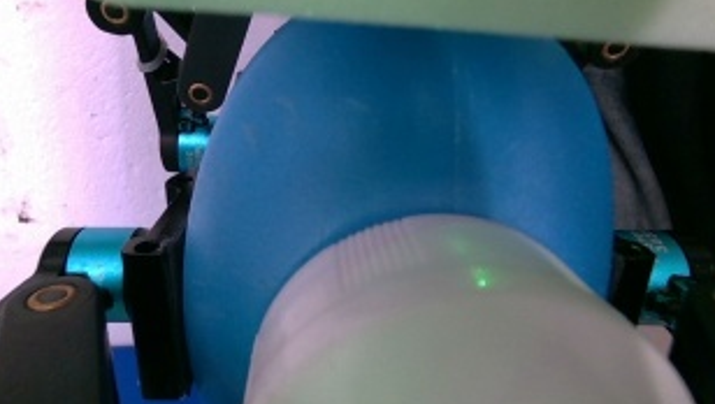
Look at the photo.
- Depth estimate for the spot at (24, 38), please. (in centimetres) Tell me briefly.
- From the lens, the spot at (24, 38) is about 24.3cm away.
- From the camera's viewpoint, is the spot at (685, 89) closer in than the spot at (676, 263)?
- no
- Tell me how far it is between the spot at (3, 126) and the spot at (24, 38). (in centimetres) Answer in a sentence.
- In the real scene, the spot at (3, 126) and the spot at (24, 38) are separated by 4.9cm, point to point.
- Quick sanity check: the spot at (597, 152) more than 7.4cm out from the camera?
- yes
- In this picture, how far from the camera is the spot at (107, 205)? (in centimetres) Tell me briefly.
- The camera is separated from the spot at (107, 205) by 27.4cm.
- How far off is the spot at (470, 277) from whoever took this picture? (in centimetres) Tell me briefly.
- The depth of the spot at (470, 277) is 6.7cm.
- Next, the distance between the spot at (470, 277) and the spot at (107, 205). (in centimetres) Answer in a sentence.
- The segment joining the spot at (470, 277) and the spot at (107, 205) has a length of 26.0cm.
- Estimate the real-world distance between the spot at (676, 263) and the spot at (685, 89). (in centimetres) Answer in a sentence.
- As the crow flies, the spot at (676, 263) to the spot at (685, 89) is 26.6cm.
